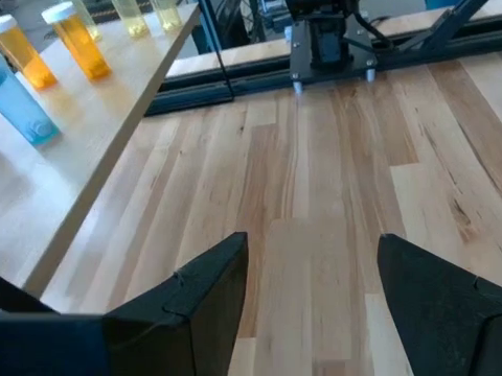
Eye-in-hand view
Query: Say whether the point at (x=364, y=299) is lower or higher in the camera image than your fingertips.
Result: lower
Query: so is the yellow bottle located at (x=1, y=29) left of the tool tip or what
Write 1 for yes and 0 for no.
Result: 1
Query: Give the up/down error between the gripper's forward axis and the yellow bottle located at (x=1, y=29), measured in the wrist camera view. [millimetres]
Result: up: 88 mm
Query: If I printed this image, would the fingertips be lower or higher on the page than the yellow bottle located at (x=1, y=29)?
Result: lower
